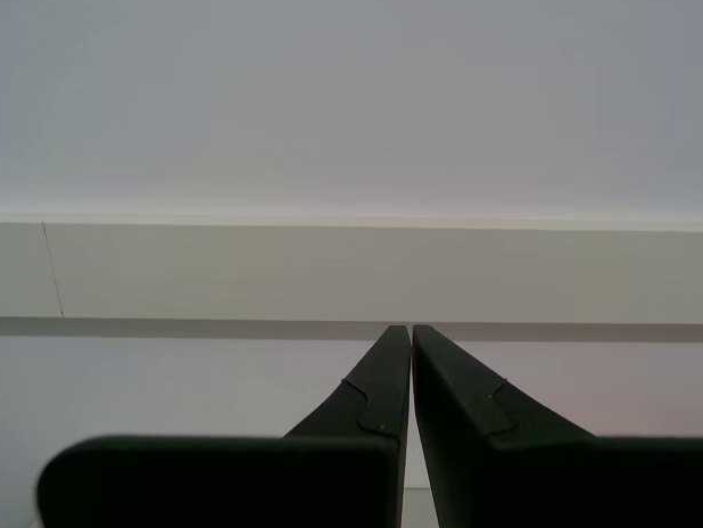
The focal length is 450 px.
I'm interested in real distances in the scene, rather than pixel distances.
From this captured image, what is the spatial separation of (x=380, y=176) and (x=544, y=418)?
0.465m

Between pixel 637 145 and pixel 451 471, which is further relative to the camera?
pixel 637 145

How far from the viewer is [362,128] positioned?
1.618ft

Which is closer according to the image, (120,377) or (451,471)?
(451,471)

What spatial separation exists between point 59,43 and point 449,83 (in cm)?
41.3

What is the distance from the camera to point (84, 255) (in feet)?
1.627

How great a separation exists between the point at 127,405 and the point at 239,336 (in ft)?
0.610

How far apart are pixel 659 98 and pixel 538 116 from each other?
0.426 feet

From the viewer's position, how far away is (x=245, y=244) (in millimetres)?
491

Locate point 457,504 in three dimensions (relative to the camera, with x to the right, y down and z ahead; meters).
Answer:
(0.016, 0.037, 0.068)

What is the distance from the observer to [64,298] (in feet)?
1.682

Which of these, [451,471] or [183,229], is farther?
[183,229]

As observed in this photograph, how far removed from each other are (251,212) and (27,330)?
0.319 meters

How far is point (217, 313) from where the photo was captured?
515 millimetres

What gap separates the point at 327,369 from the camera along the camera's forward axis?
0.569 m

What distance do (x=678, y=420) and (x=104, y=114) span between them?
794mm

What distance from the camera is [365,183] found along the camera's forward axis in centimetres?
51.2

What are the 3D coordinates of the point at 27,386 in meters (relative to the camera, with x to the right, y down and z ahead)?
(-0.421, 0.159, 0.579)

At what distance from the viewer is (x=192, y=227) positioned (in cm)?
48.4

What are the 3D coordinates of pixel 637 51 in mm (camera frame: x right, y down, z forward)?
(301, -223, 462)

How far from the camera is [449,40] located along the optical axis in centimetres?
46.3
